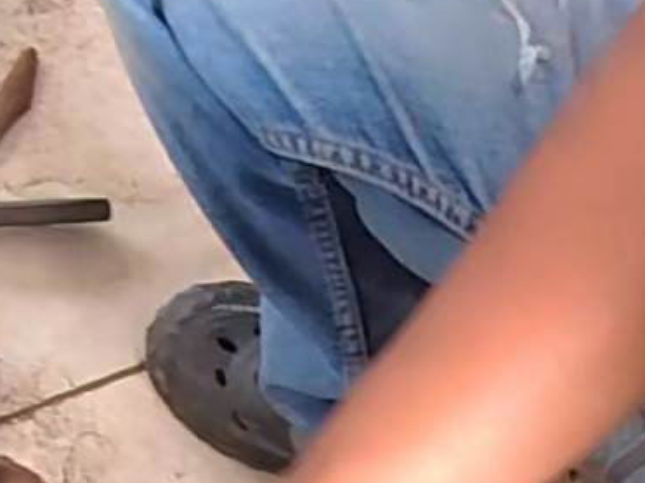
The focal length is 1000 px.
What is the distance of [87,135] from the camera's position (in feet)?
2.56

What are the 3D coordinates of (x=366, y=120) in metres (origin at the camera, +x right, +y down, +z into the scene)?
(0.015, -0.045, 0.390)

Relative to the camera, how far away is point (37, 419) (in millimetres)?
684

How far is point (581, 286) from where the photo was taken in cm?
28.7

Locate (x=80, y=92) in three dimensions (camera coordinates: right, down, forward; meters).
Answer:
(-0.194, -0.119, 0.796)

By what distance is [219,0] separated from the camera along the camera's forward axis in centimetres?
39.5

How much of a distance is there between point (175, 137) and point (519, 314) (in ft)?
0.82

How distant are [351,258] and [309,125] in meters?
0.11

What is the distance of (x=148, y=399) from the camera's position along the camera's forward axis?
0.69 metres

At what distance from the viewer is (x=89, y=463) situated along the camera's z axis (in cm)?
67.4

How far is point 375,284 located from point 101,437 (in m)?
0.28

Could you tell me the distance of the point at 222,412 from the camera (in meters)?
0.65

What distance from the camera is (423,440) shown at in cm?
27.7

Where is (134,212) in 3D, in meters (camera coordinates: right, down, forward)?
(-0.144, -0.022, 0.756)

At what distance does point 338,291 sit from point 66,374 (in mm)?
283

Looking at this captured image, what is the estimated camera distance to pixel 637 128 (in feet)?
0.96
